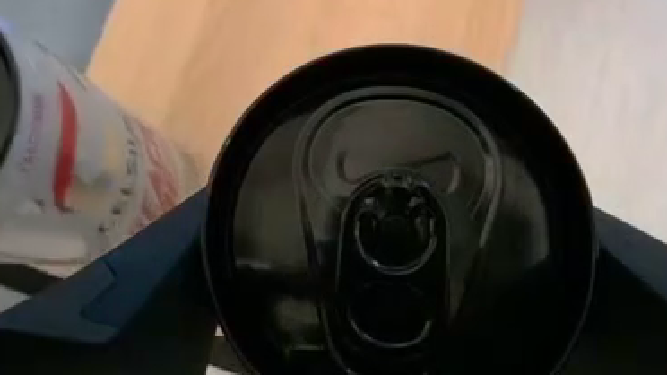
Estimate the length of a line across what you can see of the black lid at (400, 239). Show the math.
Actual size ≈ 5.4 cm
Endpoints: (205, 239), (592, 239)
Size in the image = 592 - 205 = 387 px
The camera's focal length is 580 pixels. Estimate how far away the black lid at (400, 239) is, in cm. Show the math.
Distance from the camera = focal length · actual size / size in the image = 580 · 5.4 / 387 = 8.1 cm
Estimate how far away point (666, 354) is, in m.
0.064
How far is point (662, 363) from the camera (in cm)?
6.4
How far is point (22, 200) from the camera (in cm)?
12.3
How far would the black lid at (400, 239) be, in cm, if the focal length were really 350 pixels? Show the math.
Distance from the camera = focal length · actual size / size in the image = 350 · 5.4 / 387 = 4.9 cm
